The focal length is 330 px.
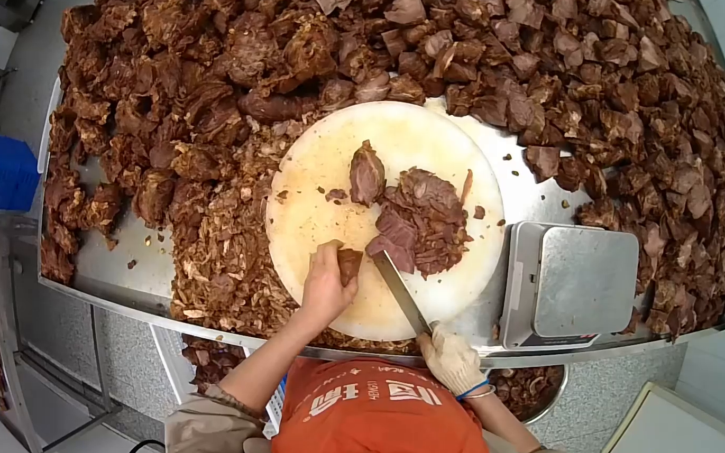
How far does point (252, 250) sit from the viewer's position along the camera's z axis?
570 millimetres

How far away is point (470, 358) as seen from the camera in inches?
17.61

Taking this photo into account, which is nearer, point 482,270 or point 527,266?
point 527,266

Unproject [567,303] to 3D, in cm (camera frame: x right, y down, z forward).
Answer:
(32.1, 11.9, 42.5)

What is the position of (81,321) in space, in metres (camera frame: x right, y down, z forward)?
(-1.820, 0.645, 1.479)

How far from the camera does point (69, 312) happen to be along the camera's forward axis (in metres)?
1.45

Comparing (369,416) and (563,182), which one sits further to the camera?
(563,182)

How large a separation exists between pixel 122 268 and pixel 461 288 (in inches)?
29.81

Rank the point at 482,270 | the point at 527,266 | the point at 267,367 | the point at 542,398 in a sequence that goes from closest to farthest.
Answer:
1. the point at 267,367
2. the point at 527,266
3. the point at 482,270
4. the point at 542,398

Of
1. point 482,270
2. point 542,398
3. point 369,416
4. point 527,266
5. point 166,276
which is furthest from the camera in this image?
point 542,398

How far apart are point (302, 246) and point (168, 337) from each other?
37.20 inches

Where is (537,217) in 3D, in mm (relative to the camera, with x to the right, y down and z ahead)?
(357, -16, 595)

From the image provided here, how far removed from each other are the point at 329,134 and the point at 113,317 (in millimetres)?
1845

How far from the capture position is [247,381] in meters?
0.38

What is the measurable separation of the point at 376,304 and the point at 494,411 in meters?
0.28

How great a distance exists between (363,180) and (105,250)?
2.201ft

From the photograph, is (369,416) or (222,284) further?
(222,284)

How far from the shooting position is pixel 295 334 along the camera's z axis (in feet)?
1.43

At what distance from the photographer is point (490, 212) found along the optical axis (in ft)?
1.86

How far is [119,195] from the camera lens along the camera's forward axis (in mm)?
599

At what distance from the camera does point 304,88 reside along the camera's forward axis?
1.882ft

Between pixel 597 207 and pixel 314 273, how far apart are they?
56.5 cm

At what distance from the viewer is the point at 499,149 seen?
61.0 centimetres
